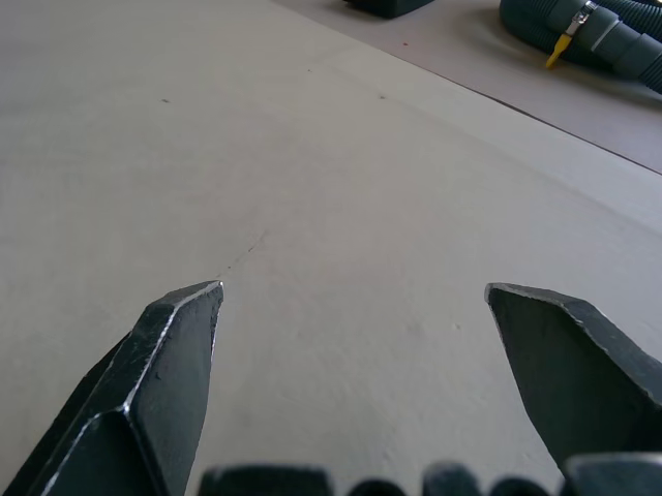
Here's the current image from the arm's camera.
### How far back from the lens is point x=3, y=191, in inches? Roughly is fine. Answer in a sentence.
Along the camera's viewing axis, point x=3, y=191 is 6 in out.

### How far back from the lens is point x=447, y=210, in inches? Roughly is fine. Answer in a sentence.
Along the camera's viewing axis, point x=447, y=210 is 7 in out.

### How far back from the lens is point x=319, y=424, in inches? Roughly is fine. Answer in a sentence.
Along the camera's viewing axis, point x=319, y=424 is 4 in out.

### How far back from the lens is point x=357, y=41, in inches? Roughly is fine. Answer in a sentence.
Along the camera's viewing axis, point x=357, y=41 is 11 in out.

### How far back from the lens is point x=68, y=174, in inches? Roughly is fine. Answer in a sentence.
Along the camera's viewing axis, point x=68, y=174 is 6 in out.

